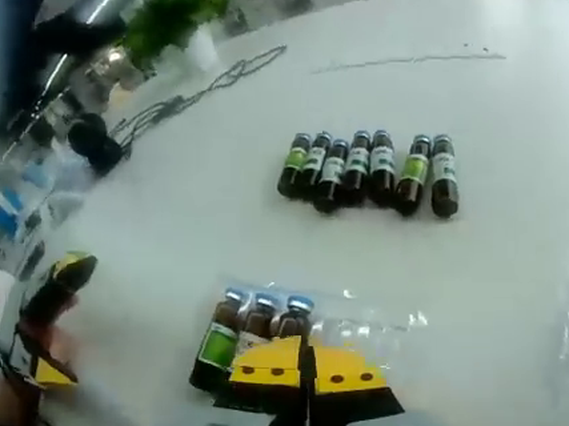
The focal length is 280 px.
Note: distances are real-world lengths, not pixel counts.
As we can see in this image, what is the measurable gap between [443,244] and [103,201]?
1.675 ft

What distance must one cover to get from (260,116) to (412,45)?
0.26 meters

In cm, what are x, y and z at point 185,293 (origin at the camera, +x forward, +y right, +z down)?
(21.5, -8.2, 6.6)

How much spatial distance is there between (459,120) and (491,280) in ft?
0.51

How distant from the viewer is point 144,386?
17.0cm

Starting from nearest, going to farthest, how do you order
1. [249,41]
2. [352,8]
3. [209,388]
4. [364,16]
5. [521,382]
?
[521,382]
[209,388]
[364,16]
[352,8]
[249,41]

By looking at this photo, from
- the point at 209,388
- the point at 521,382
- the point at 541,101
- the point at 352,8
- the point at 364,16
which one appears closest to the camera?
the point at 521,382

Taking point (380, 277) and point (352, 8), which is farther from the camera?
point (352, 8)

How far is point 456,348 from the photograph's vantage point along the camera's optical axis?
0.11m

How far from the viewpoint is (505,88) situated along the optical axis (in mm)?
210

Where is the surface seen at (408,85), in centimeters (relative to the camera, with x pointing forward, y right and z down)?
(27.6, 13.8, -14.6)

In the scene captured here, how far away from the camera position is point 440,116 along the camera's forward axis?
224mm

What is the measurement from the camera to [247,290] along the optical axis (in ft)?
0.57

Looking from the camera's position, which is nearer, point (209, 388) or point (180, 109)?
point (209, 388)

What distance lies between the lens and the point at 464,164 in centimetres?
18.1

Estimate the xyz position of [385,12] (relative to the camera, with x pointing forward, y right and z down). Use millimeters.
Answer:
(516, 227, -479)

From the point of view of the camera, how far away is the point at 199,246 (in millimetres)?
244

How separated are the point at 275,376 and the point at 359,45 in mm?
484

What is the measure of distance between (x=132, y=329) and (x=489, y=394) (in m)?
0.27

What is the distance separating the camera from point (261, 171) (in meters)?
0.28

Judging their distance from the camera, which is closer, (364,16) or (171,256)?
(171,256)

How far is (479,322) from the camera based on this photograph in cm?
11.6

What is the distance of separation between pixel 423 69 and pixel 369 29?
247mm
